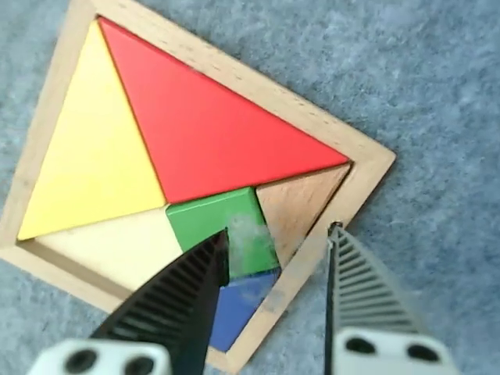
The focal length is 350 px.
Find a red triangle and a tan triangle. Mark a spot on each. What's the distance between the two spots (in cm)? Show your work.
Red triangle: pixel (212, 142), depth ≈ 12.6 cm
Tan triangle: pixel (292, 202), depth ≈ 13.0 cm
Gap in the image plane ≈ 3.6 cm
Depth gap = 13.0 - 12.6 = 0.4 cm
Total distance = sqrt(gap in the image plane^2 + depth gap^2) = sqrt(3.6^2 + 0.4^2) = 3.6 cm
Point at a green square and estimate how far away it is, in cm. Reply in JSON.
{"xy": [233, 210], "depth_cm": 13.3}
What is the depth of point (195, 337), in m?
0.09
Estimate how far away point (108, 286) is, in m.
0.16
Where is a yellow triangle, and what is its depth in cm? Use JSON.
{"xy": [98, 177], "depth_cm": 13.6}
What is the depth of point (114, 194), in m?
0.14
